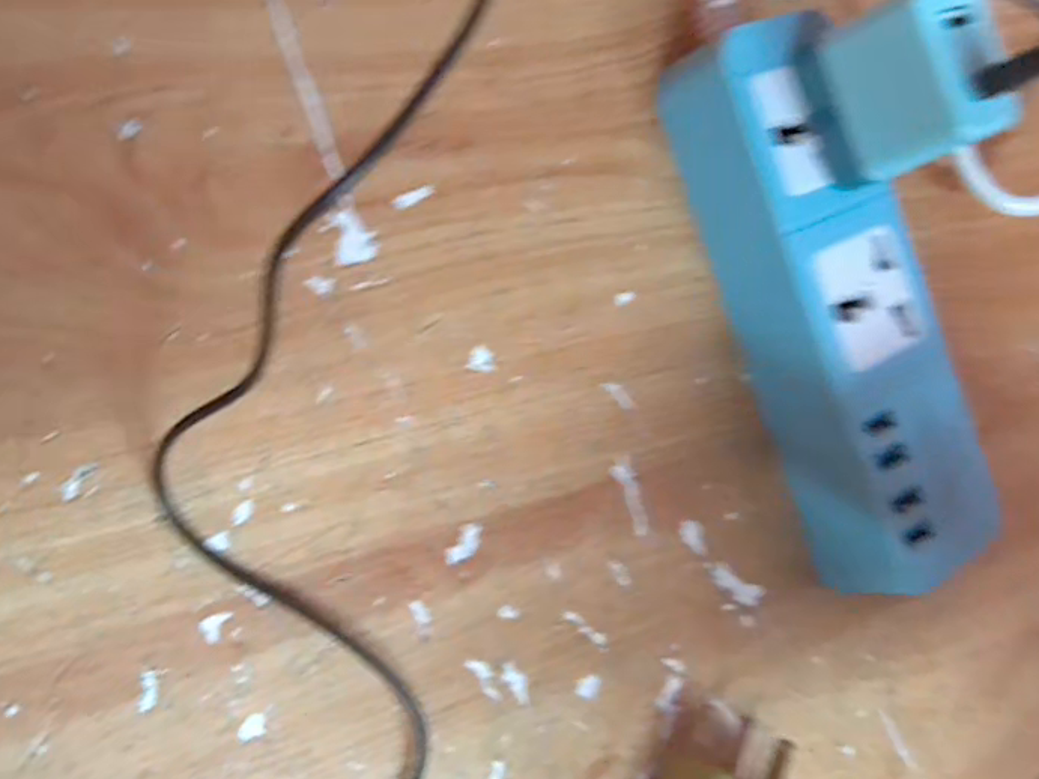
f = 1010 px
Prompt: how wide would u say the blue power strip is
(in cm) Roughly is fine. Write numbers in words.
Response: six centimetres

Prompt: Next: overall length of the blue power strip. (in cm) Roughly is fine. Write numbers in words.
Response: sixteen centimetres

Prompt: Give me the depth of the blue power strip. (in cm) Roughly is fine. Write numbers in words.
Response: twenty-eight centimetres

